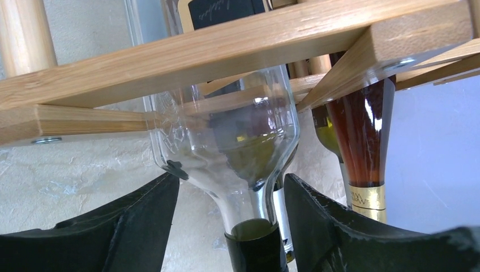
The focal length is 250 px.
> Suppose a hand presses on the camera-view left side of the bottle at (x=359, y=111) and shoves it sideways; will the bottle at (x=359, y=111) go away from the gripper or toward the gripper?
Away from the gripper
> Between saying the bottle at (x=359, y=111) is on the photo's right and saying it is on the photo's left, which is the mistake, the second or the first?
The second
